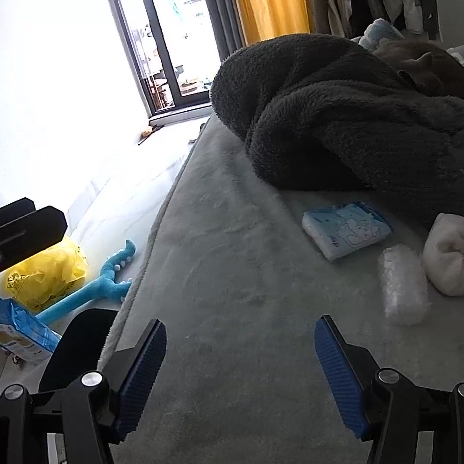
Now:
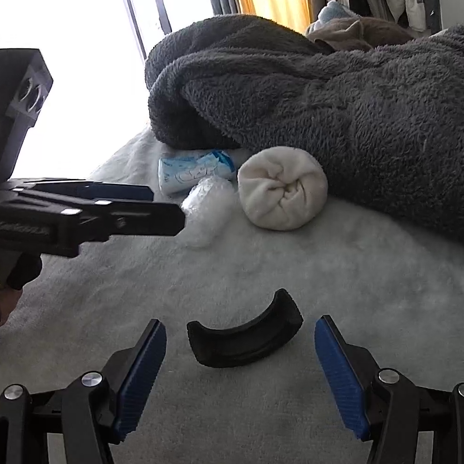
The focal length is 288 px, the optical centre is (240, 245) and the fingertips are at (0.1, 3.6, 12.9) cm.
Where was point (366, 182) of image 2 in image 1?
out of view
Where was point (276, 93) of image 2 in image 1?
[430, 151]
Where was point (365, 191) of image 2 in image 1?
out of view
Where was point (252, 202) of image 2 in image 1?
[450, 276]
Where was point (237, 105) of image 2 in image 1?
[400, 162]
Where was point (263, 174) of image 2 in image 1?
[450, 247]
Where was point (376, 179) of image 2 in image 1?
out of view
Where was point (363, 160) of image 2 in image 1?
out of view
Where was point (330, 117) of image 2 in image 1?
out of view
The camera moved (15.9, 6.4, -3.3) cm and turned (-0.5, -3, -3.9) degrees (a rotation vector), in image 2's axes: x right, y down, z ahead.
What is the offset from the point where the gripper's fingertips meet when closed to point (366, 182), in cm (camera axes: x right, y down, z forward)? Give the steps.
Match in image 1: out of view, so can't triangulate
Depth by eye ≈ 19.6 cm
Right of the camera ≈ 9.4 cm
Down from the camera ≈ -4.7 cm
Offset = (right, down, depth) - fingertips = (9.4, -4.7, 19.6) - (0.1, 3.6, 12.9) = (9.3, -8.3, 6.7) cm
Between the fingers? no
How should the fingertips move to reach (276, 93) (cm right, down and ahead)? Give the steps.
Match in image 1: (430, 151)
Lens distortion: too large to triangulate
Depth by eye ≈ 23.6 cm
Right of the camera ≈ 3.4 cm
Down from the camera ≈ -14.0 cm
Offset = (right, down, depth) - fingertips = (3.4, -14.0, 23.6) - (0.1, 3.6, 12.9) = (3.3, -17.6, 10.7) cm
Between the fingers? no
